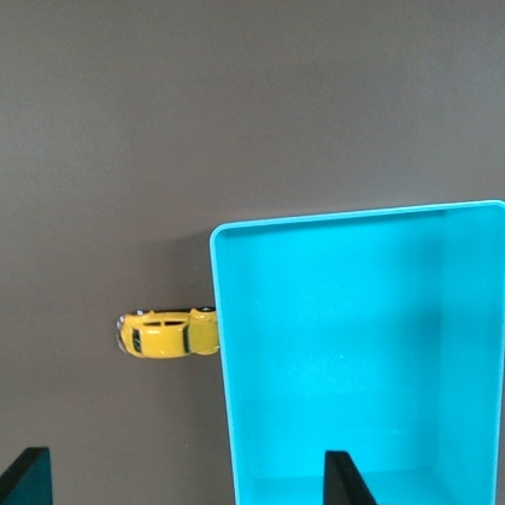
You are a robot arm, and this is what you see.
Should the camera swing right or left to carry the yellow beetle car away from the centre of the view?
A) left
B) right
Answer: B
To blur out the part of the turquoise bin @ column 364, row 350 for privacy, which half of the image can stay sharp, left or right?
A) left
B) right
Answer: A
